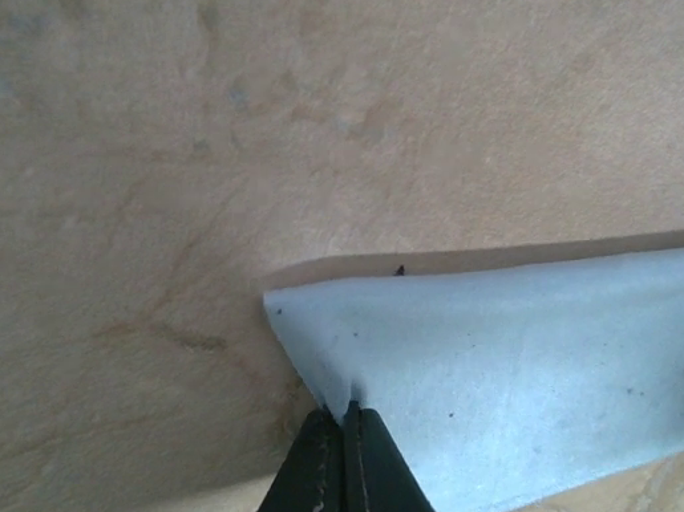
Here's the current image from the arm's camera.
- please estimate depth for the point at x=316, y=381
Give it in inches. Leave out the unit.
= 3.6
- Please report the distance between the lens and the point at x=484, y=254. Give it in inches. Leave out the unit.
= 3.8
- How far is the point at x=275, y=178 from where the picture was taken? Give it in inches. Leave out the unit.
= 3.0
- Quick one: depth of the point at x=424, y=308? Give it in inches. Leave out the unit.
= 3.7
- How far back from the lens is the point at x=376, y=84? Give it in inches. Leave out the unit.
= 3.0
